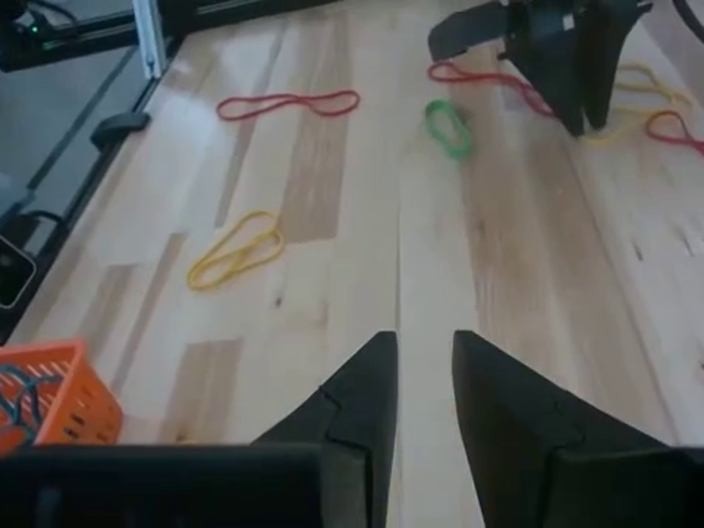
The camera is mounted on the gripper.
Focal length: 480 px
1. Check whether the distance from the camera to point (681,414) exceeds 100 millimetres.
yes
2. From the camera's point of view, is point (398,159) more than 200 millimetres away?
yes
3. For point (616,357) and point (126,376), which is farther from the camera?
point (126,376)
4. Now find how far point (126,376) is from point (616,357). No need to be exact.
275 millimetres
5. does point (213,44) sit closer to the lens than point (646,302) does
no
6. In this picture, how far from the camera is point (448,423)? No need to be exact.
227 millimetres
7. how far point (646,302) from point (448,423)
No need to be exact.
122 millimetres
